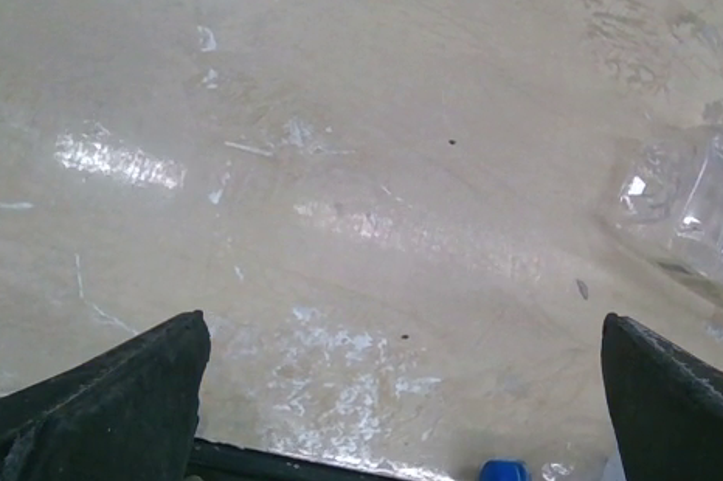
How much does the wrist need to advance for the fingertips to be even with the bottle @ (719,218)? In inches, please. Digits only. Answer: 6.9
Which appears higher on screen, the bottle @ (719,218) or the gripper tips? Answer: the bottle @ (719,218)
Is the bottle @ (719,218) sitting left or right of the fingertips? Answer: right
